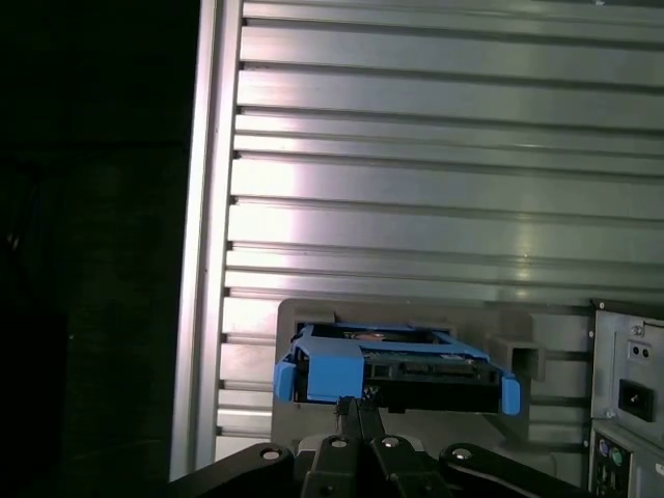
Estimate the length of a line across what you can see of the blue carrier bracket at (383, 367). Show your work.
Real size: about 11.4 cm
Edge pixels: (278, 362), (513, 374)
Size in pixels = sqrt((513 - 278)^2 + (374 - 362)^2) = 235 px
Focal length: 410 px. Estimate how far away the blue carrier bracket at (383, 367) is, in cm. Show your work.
Distance from the camera = focal length * real size / size in pixels = 410 * 11.4 / 235 = 19.9 cm
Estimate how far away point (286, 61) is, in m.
0.36
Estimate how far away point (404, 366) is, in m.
0.20
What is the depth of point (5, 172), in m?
1.17
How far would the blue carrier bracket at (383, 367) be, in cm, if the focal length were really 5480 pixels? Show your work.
Distance from the camera = focal length * real size / size in pixels = 5480 * 11.4 / 235 = 265.8 cm
